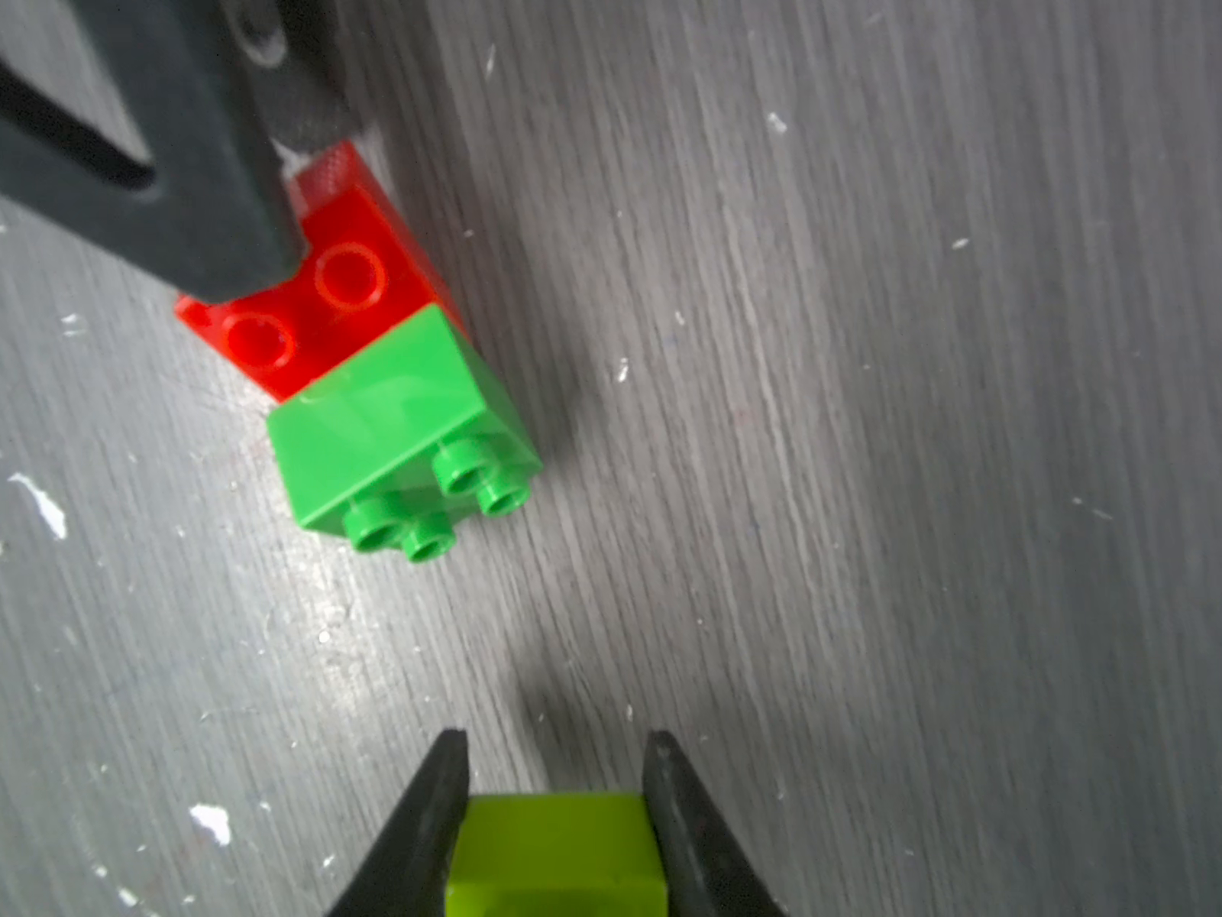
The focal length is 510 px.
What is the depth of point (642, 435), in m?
0.107
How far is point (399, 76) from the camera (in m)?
0.101
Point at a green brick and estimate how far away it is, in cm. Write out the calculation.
Pixel: (405, 450)
Edges: (341, 364), (454, 539)
Apparent size = sqrt((454 - 341)^2 + (539 - 364)^2) = 208 px
True size ≈ 3.1 cm
Distance from the camera = focal length * true size / apparent size = 510 * 3.1 / 208 = 7.6 cm
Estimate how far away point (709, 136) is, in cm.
10.1
